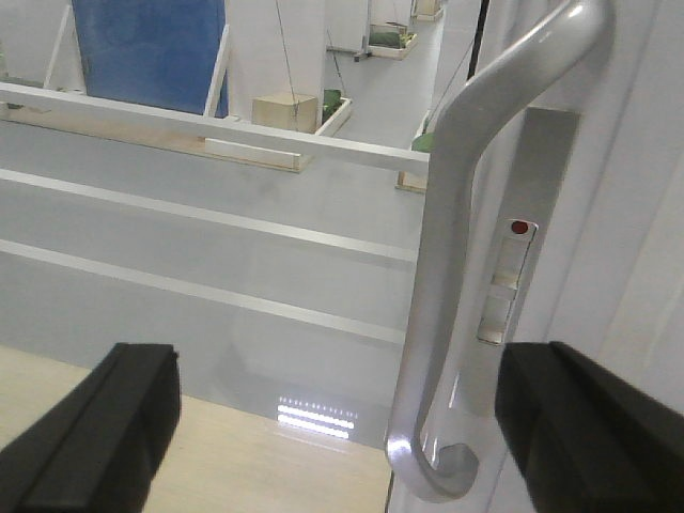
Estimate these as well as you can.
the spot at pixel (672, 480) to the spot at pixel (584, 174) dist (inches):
9.1
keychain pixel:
not in view
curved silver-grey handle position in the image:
(445, 234)
